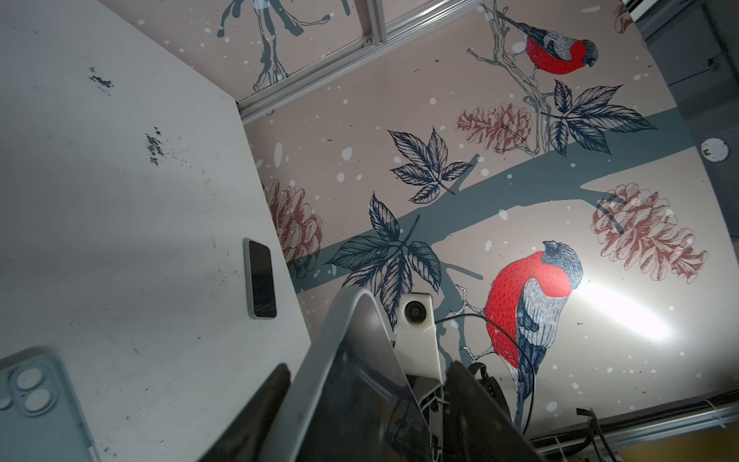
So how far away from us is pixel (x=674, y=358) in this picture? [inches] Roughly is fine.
22
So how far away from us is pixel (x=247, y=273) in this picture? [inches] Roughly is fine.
20
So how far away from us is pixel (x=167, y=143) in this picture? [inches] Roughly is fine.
17
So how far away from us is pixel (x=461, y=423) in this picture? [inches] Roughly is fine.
3
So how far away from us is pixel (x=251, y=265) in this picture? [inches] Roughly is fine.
20
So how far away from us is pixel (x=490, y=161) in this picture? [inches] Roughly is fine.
25
